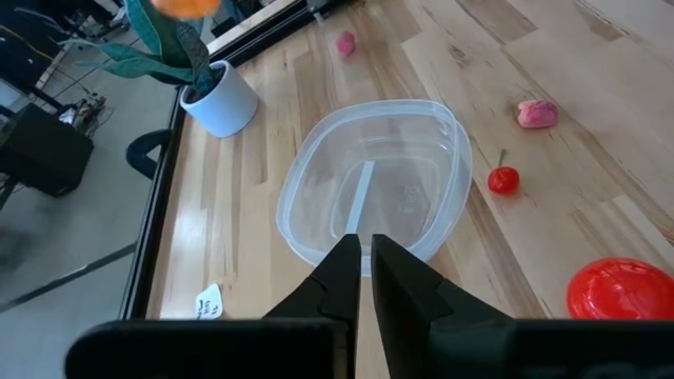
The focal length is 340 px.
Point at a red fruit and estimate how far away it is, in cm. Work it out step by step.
Pixel: (503, 177)
Edges: (488, 180), (519, 180)
Size in pixels = 519 − 488 = 31 px
Real size ≈ 2.3 cm
Distance = focal length × real size ÷ size in pixels = 340 × 2.3 ÷ 31 = 25.2 cm
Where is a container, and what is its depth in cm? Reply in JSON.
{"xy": [377, 180], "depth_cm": 34.6}
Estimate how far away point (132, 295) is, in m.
0.407
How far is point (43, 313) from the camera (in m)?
2.168
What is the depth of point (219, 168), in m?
0.492
